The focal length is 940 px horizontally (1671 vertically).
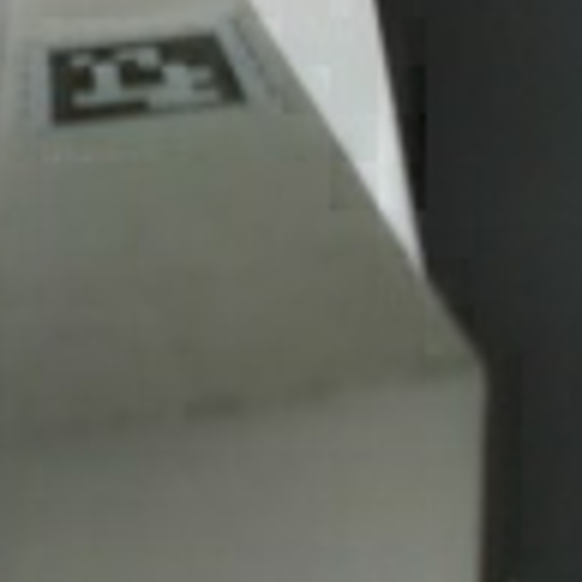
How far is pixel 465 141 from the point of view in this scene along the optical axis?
0.21 m

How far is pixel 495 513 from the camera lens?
0.23m

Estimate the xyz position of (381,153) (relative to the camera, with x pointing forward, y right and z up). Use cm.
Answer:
(17.7, 1.6, 1.4)

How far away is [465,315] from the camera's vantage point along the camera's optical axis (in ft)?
0.72

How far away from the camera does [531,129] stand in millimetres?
214

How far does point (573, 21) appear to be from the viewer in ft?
0.69

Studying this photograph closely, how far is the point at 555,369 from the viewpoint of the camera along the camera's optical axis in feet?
0.75

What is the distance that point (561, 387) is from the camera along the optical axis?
0.23m

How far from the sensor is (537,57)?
21.1 centimetres

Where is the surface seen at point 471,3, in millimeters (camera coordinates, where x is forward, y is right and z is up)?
(205, 37, 34)
